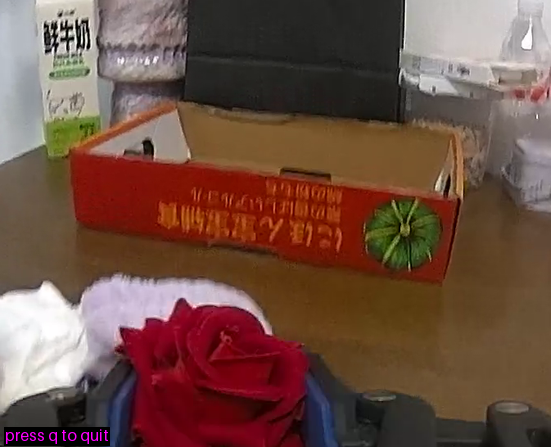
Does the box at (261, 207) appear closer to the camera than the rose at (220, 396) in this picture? no
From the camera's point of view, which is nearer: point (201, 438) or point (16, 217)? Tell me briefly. Point (201, 438) sits closer.
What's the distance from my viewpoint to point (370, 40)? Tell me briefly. Depth: 63.8 centimeters.
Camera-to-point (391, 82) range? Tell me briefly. Roughly 64.8 centimeters from the viewpoint.
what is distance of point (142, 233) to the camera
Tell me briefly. I'd say 51.6 centimeters.
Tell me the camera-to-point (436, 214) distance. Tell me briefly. Roughly 43.7 centimeters.
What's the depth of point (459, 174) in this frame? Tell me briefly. About 48.4 centimeters from the camera.
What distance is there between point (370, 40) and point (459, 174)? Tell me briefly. 22.6 centimeters or so.
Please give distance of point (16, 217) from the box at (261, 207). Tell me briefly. I'd say 24.7 centimeters.
